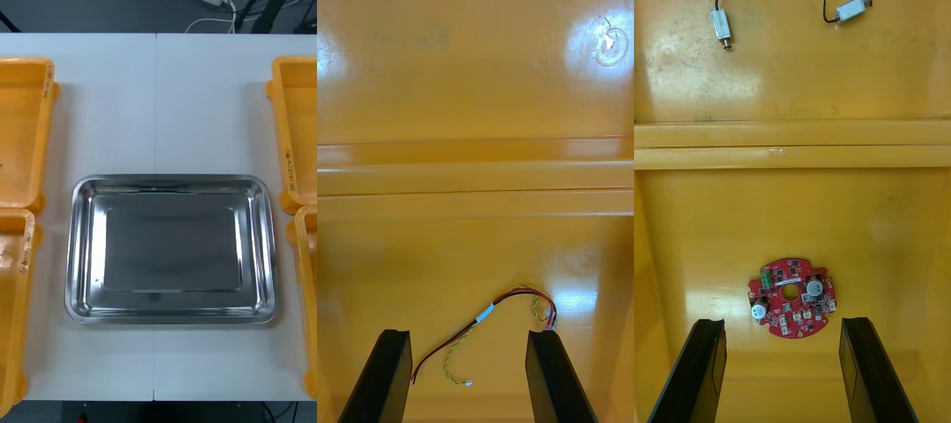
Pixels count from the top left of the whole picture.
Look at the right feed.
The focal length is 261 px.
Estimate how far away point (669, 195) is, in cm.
25.9
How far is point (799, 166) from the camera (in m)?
0.18
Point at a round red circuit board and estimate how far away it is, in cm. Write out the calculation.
Location: (791, 297)
Endpoints: (751, 307), (833, 289)
Size in pixels = √((833 - 751)² + (307 - 289)²) = 84 px
Real size ≈ 8.7 cm
Depth = focal length × real size / size in pixels = 261 × 8.7 / 84 = 27.0 cm
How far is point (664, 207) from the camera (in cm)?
26.3
